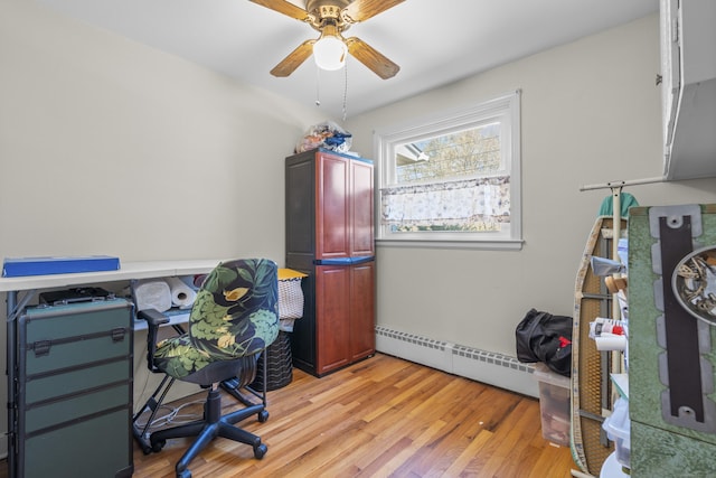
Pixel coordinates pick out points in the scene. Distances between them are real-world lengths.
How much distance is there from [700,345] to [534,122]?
2264mm

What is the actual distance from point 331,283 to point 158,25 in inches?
82.4

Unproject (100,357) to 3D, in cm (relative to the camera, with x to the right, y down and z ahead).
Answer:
(-112, 52, 146)

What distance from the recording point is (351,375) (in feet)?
8.98

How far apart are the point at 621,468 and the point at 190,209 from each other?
2.58 m

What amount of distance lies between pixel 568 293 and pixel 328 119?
8.75 ft

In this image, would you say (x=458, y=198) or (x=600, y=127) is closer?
(x=600, y=127)

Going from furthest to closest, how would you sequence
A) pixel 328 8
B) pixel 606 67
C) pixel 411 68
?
pixel 411 68
pixel 606 67
pixel 328 8

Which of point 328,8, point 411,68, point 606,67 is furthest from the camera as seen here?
point 411,68

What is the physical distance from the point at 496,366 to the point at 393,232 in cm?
145

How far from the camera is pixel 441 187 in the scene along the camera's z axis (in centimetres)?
287

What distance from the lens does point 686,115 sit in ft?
2.42

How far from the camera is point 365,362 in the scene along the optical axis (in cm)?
304

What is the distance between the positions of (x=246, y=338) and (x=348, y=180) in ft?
5.75

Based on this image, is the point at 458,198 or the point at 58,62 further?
the point at 458,198

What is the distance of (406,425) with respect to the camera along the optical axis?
2.01m

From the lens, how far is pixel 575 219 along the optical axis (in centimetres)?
220

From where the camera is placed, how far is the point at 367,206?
10.4 ft

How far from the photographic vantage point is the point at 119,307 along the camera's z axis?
1.50 metres

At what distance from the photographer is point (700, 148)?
1101mm

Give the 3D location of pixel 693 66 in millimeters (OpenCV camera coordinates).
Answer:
(551, -283, 550)

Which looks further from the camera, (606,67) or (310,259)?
(310,259)

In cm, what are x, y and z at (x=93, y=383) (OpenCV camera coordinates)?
(-114, 62, 144)
